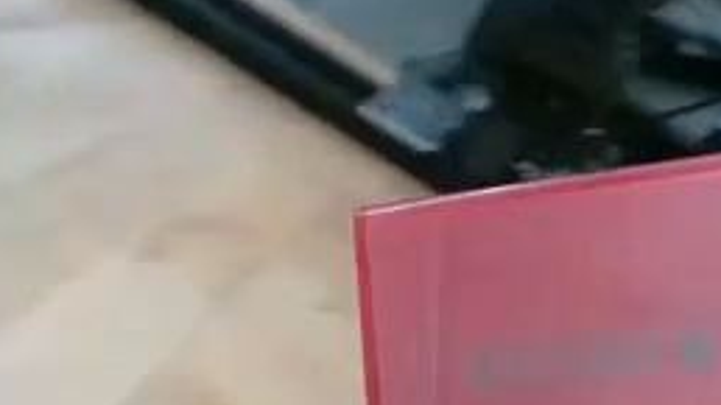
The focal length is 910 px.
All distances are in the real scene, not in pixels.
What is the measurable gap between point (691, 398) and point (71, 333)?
293 millimetres

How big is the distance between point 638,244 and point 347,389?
0.991 feet

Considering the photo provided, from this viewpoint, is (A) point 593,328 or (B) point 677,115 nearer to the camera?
(A) point 593,328

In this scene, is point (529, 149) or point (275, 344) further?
point (529, 149)

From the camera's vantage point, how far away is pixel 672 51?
0.958 metres

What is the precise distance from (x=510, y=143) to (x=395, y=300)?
505 mm

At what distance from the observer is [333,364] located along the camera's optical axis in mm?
389

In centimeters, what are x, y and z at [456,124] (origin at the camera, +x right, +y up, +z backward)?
(6.6, 5.2, -62.0)

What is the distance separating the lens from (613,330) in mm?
82

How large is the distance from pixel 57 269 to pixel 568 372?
31.0cm

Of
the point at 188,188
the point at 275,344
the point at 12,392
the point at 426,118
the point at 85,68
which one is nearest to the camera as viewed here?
the point at 12,392

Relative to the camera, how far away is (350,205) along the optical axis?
51.9 cm

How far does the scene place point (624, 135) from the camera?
76.0 centimetres

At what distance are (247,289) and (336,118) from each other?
0.210 metres

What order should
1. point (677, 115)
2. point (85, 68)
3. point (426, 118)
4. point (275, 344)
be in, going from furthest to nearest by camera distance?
point (677, 115), point (426, 118), point (85, 68), point (275, 344)

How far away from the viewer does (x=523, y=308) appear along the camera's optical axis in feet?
0.279

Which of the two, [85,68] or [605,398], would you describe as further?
[85,68]

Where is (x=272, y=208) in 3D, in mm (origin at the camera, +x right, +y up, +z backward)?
(-42, -4, -476)

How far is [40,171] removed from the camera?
1.356 feet

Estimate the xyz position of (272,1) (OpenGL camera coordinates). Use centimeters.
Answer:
(-5.8, 14.3, -69.9)

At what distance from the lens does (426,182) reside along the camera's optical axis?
1.929 ft

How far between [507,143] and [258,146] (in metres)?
0.159

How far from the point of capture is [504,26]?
0.556 meters
